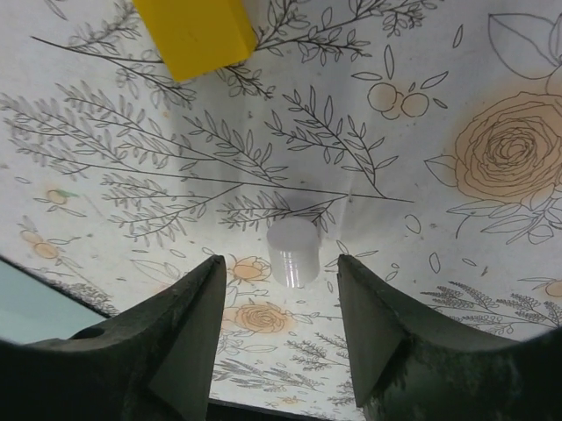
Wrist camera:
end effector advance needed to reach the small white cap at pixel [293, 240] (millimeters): 7
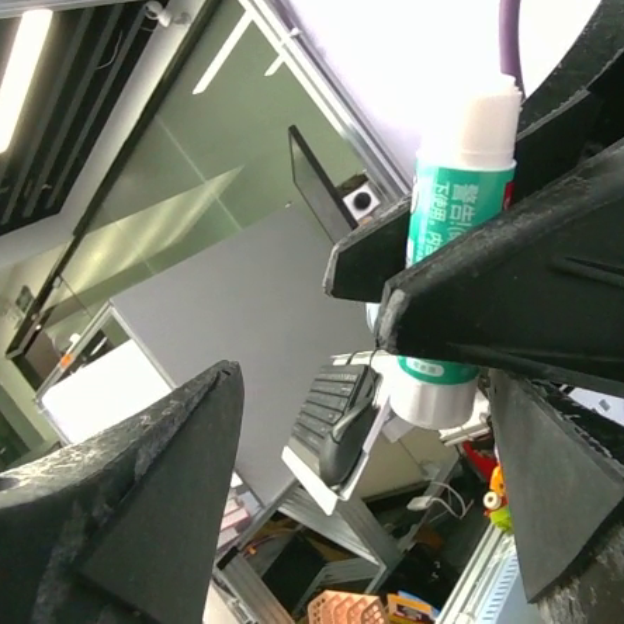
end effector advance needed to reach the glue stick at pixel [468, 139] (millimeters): 11
